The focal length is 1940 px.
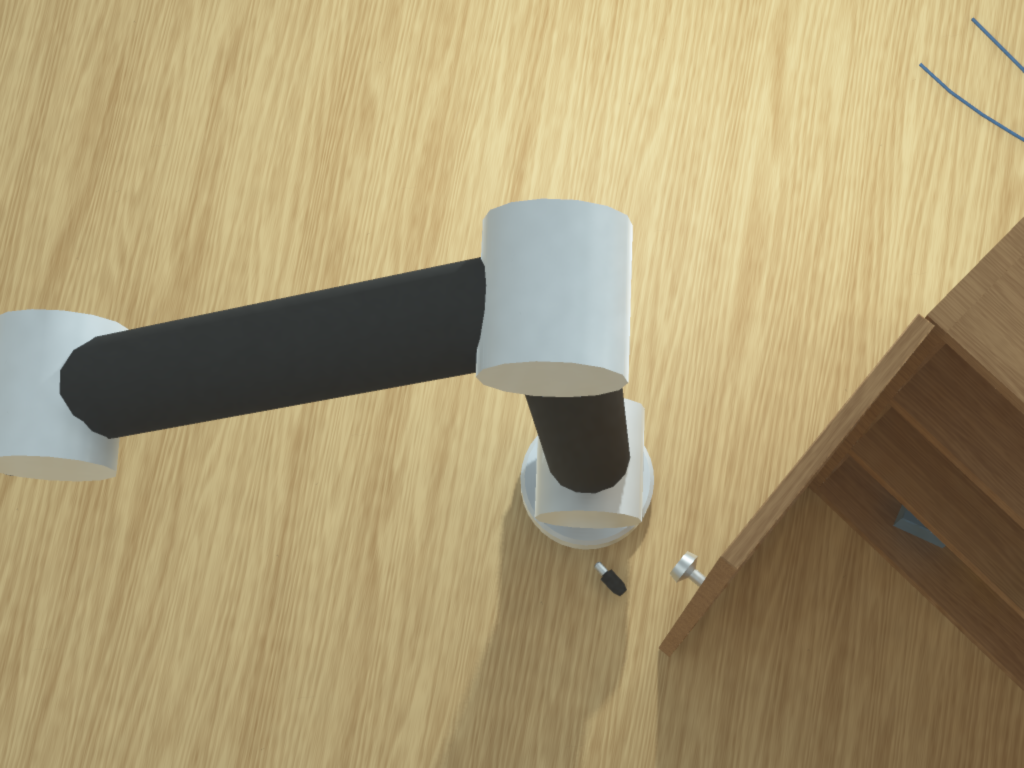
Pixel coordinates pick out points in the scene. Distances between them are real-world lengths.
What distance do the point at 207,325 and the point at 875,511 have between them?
0.809 meters

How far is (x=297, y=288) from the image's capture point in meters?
1.982

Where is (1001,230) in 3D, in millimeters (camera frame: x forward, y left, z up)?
(1991, -502, 157)

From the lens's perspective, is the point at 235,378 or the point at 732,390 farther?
the point at 732,390

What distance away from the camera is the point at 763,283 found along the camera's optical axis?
197.9 cm

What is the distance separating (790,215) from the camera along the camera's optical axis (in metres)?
1.996

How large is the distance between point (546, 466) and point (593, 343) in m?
0.570

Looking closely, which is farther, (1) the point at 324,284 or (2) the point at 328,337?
(1) the point at 324,284

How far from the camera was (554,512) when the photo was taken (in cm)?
177.7

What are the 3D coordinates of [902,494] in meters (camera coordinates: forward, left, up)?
(1.706, -0.343, -0.097)

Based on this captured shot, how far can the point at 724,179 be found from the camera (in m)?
2.005

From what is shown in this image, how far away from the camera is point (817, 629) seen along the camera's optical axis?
74.72 inches

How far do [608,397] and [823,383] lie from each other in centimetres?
55.7

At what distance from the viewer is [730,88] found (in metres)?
2.028

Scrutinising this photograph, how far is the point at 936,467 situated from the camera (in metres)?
1.712

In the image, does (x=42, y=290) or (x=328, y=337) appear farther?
(x=42, y=290)

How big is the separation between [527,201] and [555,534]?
689 millimetres
